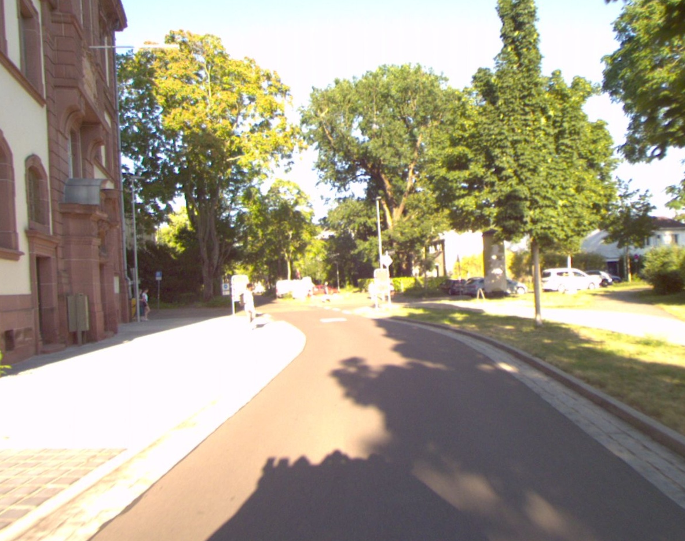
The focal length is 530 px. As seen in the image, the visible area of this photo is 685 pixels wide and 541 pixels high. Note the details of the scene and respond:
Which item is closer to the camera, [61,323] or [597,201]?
[61,323]

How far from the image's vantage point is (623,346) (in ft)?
34.6

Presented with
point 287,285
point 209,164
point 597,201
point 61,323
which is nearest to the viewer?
point 61,323

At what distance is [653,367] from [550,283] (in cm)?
3242

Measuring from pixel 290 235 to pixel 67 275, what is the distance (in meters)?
52.7

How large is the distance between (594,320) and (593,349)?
18.9ft

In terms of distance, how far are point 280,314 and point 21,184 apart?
62.5 feet

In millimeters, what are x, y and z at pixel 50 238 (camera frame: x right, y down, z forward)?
(-7984, -867, 15034)

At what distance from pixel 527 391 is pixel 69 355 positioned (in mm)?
11698

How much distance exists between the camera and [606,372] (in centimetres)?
812

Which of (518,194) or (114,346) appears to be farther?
(114,346)

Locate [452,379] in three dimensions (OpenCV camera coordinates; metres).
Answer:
(1.84, 1.81, 8.53)

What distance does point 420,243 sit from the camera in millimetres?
46074

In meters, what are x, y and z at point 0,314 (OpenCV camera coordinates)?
(-6.99, 0.92, 11.24)

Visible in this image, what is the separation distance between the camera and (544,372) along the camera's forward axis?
27.3ft

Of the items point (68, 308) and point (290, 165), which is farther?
point (290, 165)

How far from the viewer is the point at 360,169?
185 feet

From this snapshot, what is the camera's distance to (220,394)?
27.0ft

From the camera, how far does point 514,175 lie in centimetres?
1294

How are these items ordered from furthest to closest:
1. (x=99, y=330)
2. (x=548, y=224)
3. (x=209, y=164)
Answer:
(x=209, y=164) > (x=99, y=330) > (x=548, y=224)

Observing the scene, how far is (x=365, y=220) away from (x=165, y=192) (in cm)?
2082

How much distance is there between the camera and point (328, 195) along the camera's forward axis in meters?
60.9

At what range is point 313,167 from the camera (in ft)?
196
